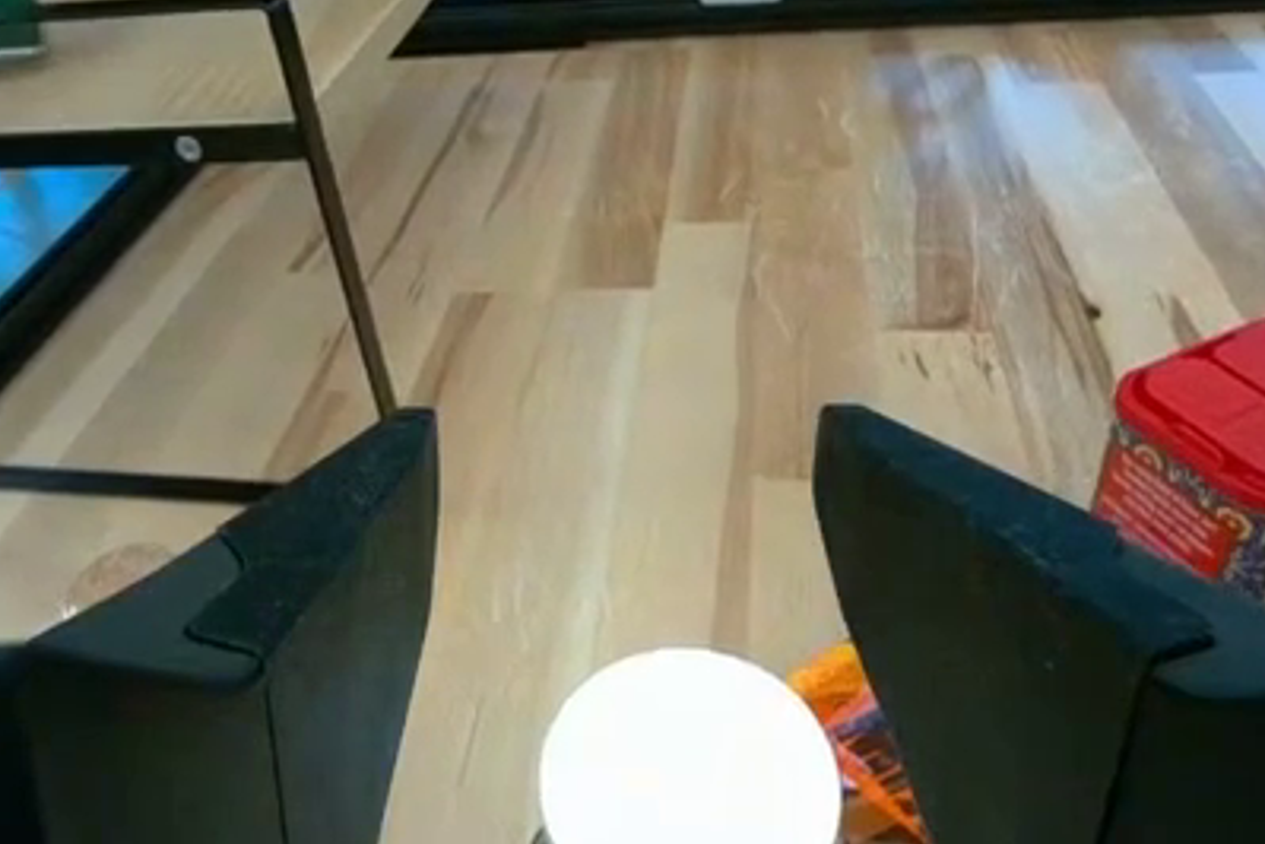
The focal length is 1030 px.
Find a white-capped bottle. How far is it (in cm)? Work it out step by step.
Pixel: (692, 750)
Edge pixels: (543, 748), (832, 748)
Size in the image = 832 - 543 = 289 px
Real size ≈ 4.3 cm
Distance = focal length * real size / size in the image = 1030 * 4.3 / 289 = 15.3 cm
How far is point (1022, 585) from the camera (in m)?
0.068
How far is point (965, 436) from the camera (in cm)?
34.7
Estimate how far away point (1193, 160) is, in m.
0.466
